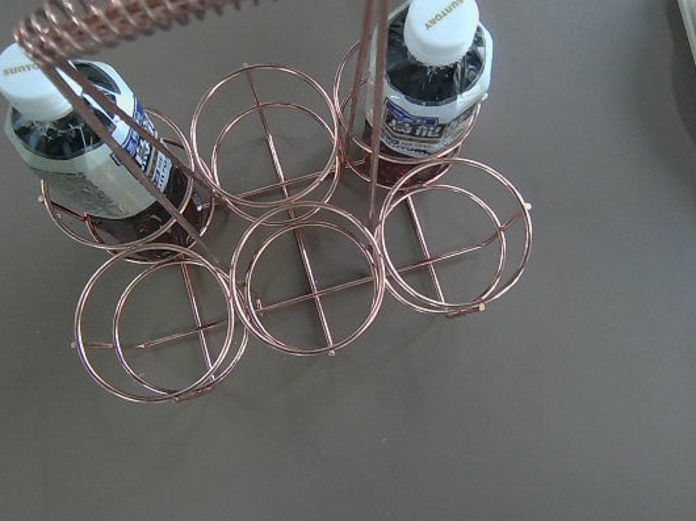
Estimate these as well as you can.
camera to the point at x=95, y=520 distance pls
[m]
0.429
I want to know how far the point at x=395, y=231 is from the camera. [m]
0.461
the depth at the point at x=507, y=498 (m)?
0.433
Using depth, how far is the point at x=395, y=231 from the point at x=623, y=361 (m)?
0.191
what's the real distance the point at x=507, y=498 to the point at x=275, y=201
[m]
0.272
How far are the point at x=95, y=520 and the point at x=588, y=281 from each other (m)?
0.393
